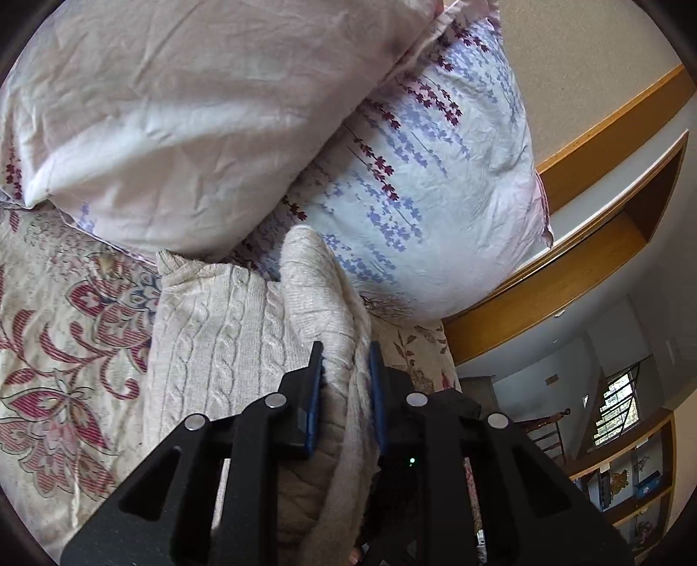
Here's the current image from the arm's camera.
which one is more distant pixel <211, 127> or pixel <291, 216>
Pixel <291, 216>.
Looking at this photo, what's the depth of pixel <354, 210>?
24.4 cm.
Could you check which is nearer to the camera, pixel <184, 405> or pixel <425, 348>?
Pixel <184, 405>.
How far is pixel <215, 159> from where the picture was taken?
13.8 cm.
Not the pixel distance, the real one: how far is pixel <184, 405> from pixel <291, 216>?
19.2 cm.
In this picture, how far from the camera is pixel <299, 282>?
13.6 cm.
How far from pixel <215, 159> is pixel <354, 210>?
13.8 cm.
